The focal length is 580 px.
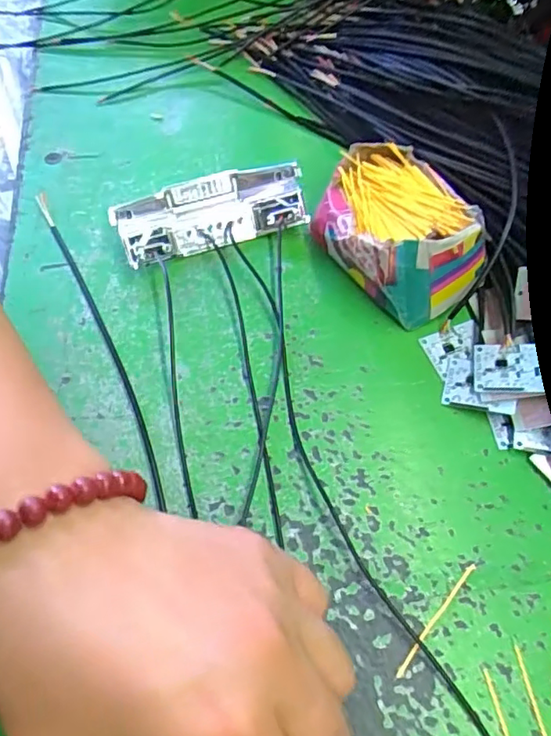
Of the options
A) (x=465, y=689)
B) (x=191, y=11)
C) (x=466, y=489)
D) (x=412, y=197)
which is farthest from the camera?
(x=191, y=11)

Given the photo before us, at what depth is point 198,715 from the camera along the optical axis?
0.456 ft

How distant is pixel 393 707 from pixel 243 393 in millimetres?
139

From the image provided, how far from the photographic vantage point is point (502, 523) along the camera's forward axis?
0.25 metres

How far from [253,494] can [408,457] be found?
0.232 feet

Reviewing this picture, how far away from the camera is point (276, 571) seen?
0.18 meters

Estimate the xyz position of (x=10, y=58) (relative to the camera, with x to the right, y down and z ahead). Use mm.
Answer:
(-175, -205, 385)

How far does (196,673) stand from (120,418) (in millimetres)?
141

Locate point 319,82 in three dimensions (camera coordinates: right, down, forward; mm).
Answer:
(27, -175, 356)

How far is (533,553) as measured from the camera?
0.24 meters

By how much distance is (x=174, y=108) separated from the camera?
360 mm

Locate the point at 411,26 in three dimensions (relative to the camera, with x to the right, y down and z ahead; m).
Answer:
(0.081, -0.203, 0.346)

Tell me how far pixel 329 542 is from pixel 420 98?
24.2 cm

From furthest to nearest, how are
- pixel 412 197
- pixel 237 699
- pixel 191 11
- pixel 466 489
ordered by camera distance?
pixel 191 11 > pixel 412 197 > pixel 466 489 > pixel 237 699

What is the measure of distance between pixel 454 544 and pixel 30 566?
0.545ft

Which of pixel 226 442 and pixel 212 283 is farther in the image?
pixel 212 283

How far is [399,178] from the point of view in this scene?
30.0 centimetres

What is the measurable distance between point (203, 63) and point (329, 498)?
290 mm

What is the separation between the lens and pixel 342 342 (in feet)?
0.94

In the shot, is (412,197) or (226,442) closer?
(226,442)

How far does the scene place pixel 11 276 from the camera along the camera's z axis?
30.3 cm

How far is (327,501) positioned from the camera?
24.9 cm

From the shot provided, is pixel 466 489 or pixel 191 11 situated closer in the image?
pixel 466 489
